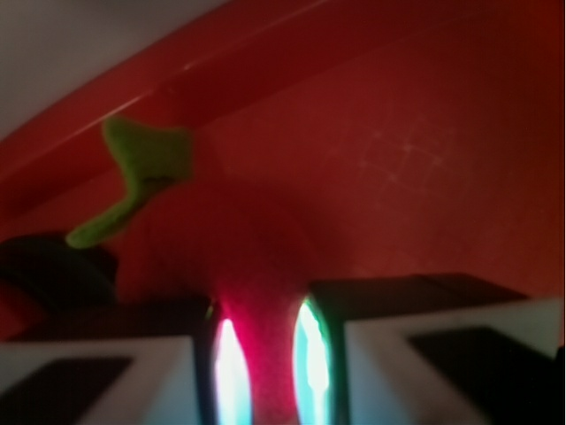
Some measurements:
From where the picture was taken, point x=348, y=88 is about 7.9 centimetres away.
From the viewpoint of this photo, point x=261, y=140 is 8.4 centimetres away.
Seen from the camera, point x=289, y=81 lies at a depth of 8.0 centimetres.
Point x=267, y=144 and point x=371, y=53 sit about 3.7 centimetres from each other.
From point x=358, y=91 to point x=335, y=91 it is 0.6 centimetres.
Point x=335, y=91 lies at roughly 7.9 centimetres from the camera.
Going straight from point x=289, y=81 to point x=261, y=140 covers 1.8 centimetres.
